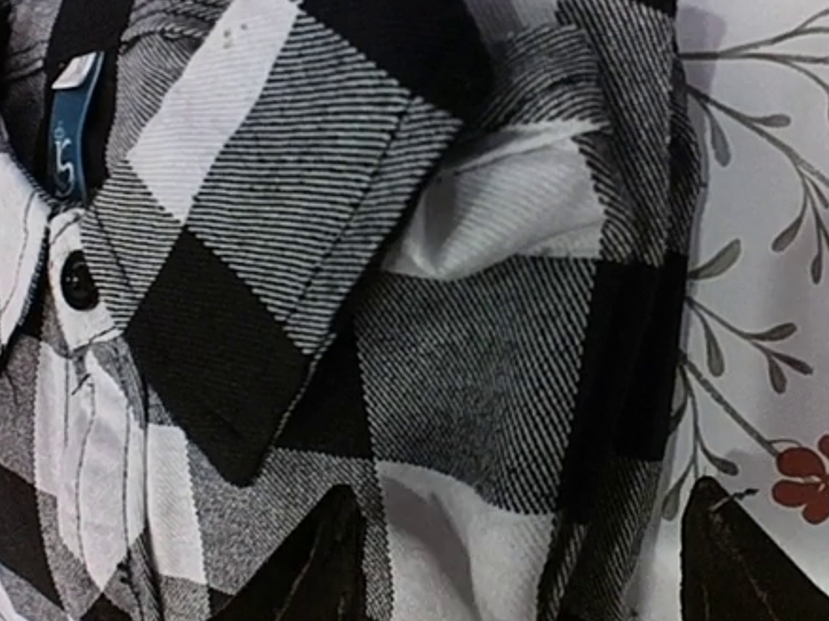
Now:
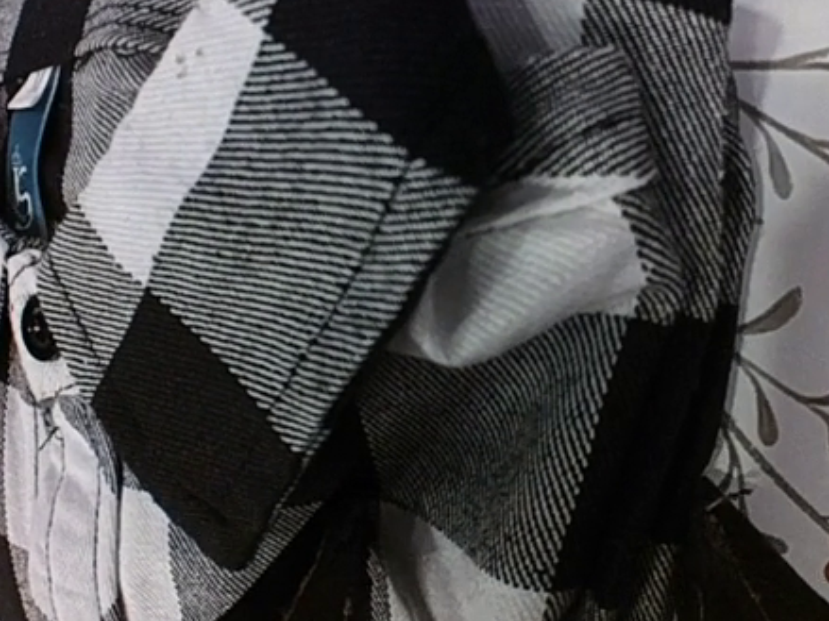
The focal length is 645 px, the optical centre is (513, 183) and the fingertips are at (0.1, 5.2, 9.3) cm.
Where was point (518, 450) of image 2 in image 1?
[501, 387]
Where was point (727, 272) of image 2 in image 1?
[677, 226]
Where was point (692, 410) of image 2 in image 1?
[647, 340]
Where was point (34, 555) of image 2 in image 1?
[64, 495]
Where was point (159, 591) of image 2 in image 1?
[182, 518]
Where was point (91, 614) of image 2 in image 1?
[118, 545]
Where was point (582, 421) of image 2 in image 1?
[569, 355]
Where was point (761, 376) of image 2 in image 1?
[709, 316]
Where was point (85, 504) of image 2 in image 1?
[115, 443]
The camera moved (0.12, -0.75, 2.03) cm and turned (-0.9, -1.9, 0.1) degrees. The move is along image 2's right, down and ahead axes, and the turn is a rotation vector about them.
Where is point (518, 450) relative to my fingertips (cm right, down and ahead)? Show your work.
Match in image 1: (501, 387)
Lens distortion: too large to triangulate
Depth ≈ 8.1 cm
Right of the camera ≈ 0.1 cm
Down from the camera ≈ 3.6 cm
From the fingertips = (right, down, depth) − fingertips = (0.1, 3.6, 8.1) − (0.1, 5.2, 9.3) = (0.0, -1.6, -1.2) cm
Between the fingers? no
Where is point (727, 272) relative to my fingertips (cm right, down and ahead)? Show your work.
Match in image 1: (677, 226)
Lens distortion: small
Without the rotation = (677, 226) rotated by (0.9, 1.9, -0.1) degrees = (700, 216)
Disparity in y = 216 − 272 = -56 px
Pixels from centre = 216 − 183 = 33 px
Depth = (focal length × move down − pixels from centre × move ahead) ÷ disparity = (645 × (-0.75) − 33 × 2.03) ÷ (-56) = (-483.75 − 66.99) ÷ (-56) = -550.74 ÷ (-56) = 9.8 cm
Right of the camera = (x − centre x) × depth ÷ focal length = (727 − 513) × 9.8 ÷ 645 = 3.3 cm
Down from the camera = (y − centre y) × depth ÷ focal length = (272 − 183) × 9.8 ÷ 645 = 1.4 cm
From the fingertips = (right, down, depth) − fingertips = (3.3, 1.4, 9.8) − (0.1, 5.2, 9.3) = (3.2, -3.8, 0.5) cm
Between the fingers? no
